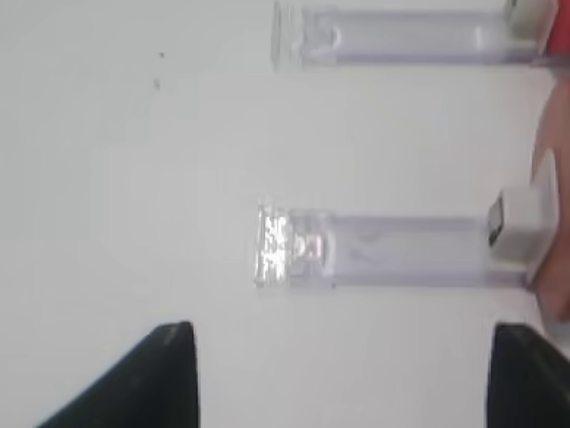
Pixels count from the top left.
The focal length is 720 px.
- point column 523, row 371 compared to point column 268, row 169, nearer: point column 523, row 371
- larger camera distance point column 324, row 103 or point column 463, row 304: point column 324, row 103
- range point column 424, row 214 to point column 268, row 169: 0.082 metres
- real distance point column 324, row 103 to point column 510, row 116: 0.098 metres
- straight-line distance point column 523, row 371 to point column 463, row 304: 0.232 metres
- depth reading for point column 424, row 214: 0.345 metres
